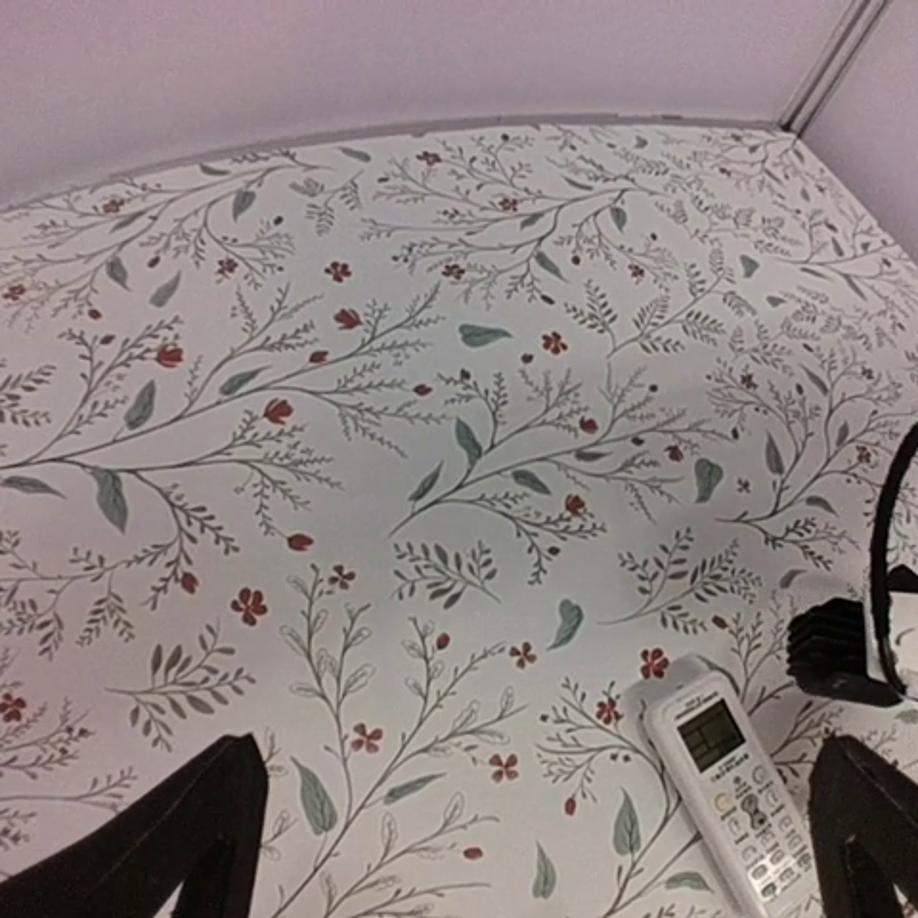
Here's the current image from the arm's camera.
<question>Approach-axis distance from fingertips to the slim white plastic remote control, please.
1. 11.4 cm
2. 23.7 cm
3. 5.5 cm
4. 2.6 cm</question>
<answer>1</answer>
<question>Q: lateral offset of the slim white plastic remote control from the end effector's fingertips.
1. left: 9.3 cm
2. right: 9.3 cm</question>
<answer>2</answer>
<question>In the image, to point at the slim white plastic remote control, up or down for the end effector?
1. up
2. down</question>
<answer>2</answer>
